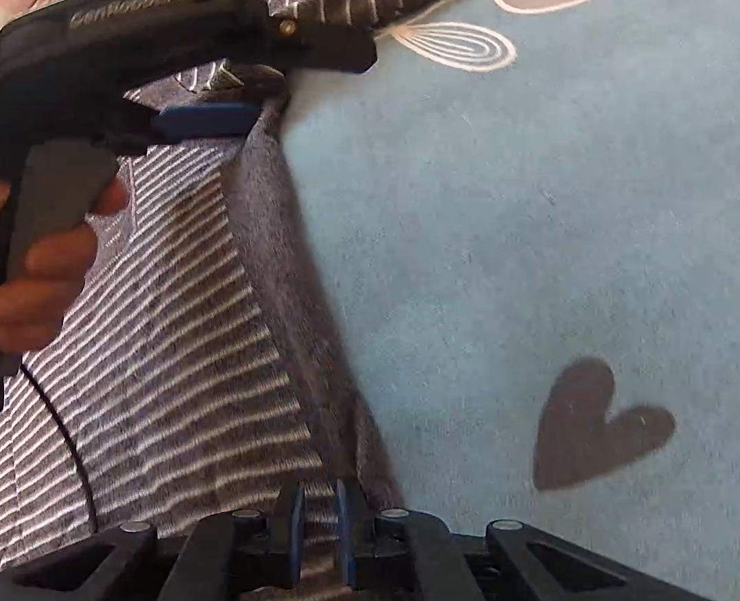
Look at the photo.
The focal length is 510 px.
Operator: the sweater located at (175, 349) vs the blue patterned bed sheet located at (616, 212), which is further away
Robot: The sweater.
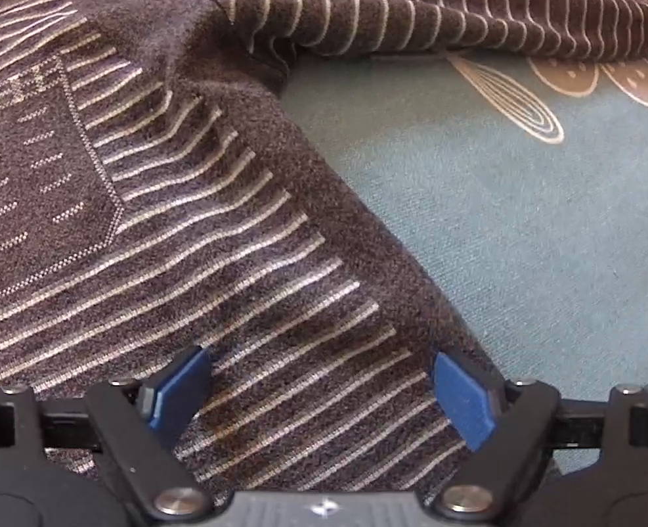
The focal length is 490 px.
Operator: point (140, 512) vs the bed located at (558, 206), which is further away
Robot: The bed located at (558, 206).
